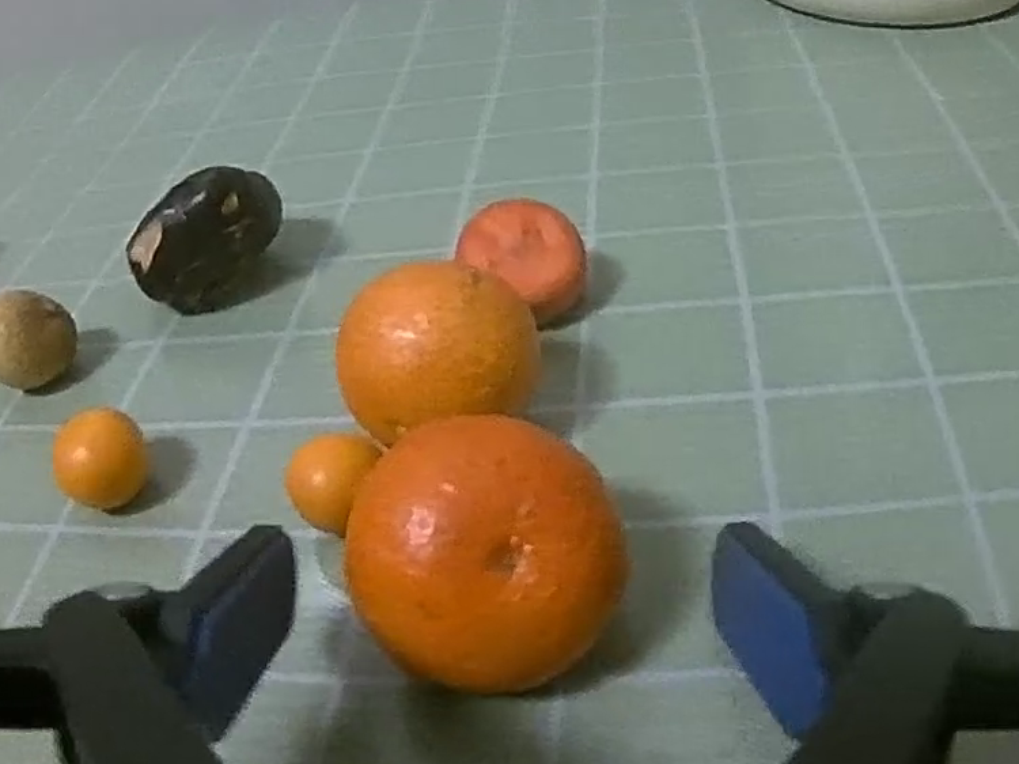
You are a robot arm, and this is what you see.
Q: Would the left arm have the shorter reach to the dark fruit @ (203,239), if arms stood at the photo's left and right edges?
A: yes
Q: To decrease the gap between the dark fruit @ (203,239) and the small tan fruit @ (22,337) by moving only the dark fruit @ (203,239), do I sweep it right or left in the image?
A: left
Q: Pushing the large orange @ (481,547) away from the small tan fruit @ (22,337): right or left, camera view?
A: right
Q: Sweeping a ruler's edge top-to-bottom across the picture, which object does it meet first, the large orange @ (481,547) or the small tan fruit @ (22,337)?
A: the small tan fruit
Q: If a scanner read this picture from top to bottom, which of the dark fruit @ (203,239) or the large orange @ (481,547) would get scanned last?
A: the large orange
Q: With two side-by-side cameras at this spot, which would have the smaller pixel offset between views: the small tan fruit @ (22,337) or the large orange @ (481,547)?
A: the small tan fruit
